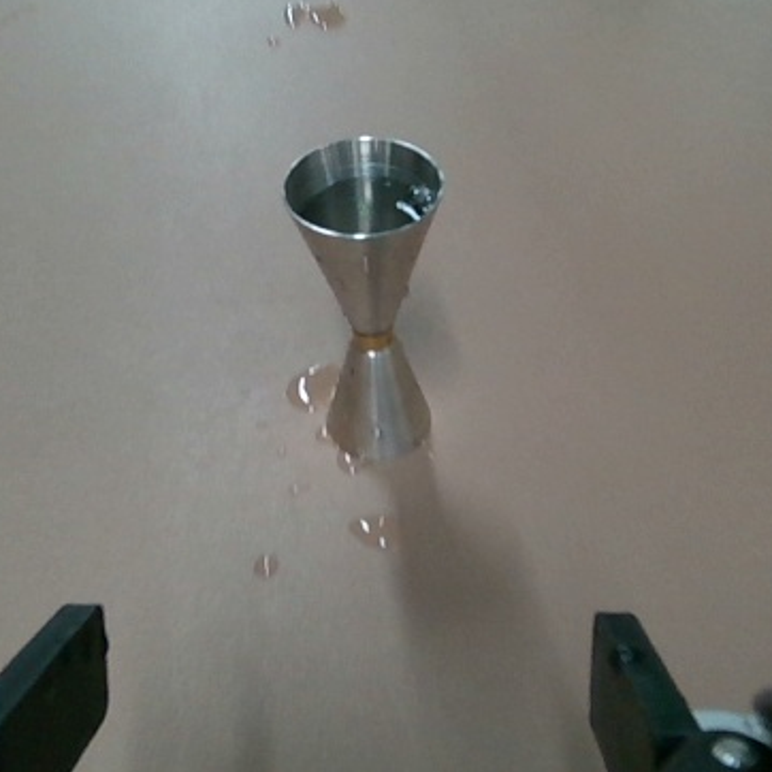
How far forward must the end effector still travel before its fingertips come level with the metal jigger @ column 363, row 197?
Approximately 9.5 centimeters.
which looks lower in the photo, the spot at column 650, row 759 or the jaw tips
The spot at column 650, row 759.
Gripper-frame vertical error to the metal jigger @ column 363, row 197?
Up 9.7 centimeters.
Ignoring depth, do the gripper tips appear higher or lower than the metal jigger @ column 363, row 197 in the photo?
Lower.
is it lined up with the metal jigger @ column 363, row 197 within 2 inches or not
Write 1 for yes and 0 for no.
0
